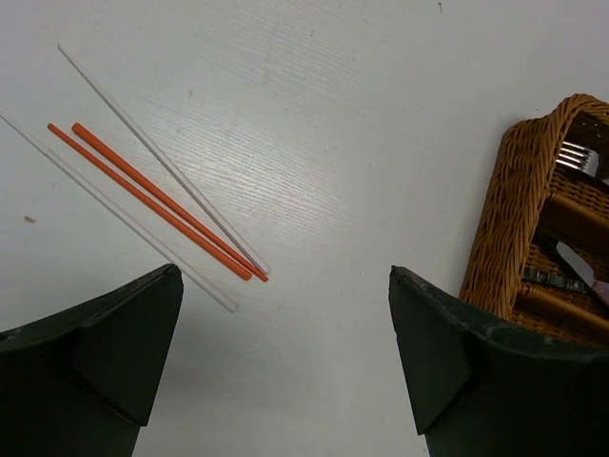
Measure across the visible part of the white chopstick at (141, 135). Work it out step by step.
Real size: about 23.2 cm
Edges: (59, 45), (267, 272)
Size in the image = sqrt((267 - 59)^2 + (272 - 45)^2) = 308 px
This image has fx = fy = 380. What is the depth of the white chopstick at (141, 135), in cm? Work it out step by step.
Depth = focal length * real size / size in the image = 380 * 23.2 / 308 = 28.6 cm
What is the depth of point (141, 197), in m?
0.284
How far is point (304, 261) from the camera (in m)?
0.323
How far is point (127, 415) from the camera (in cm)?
10.4
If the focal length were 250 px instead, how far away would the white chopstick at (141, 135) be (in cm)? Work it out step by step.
Depth = focal length * real size / size in the image = 250 * 23.2 / 308 = 18.8 cm
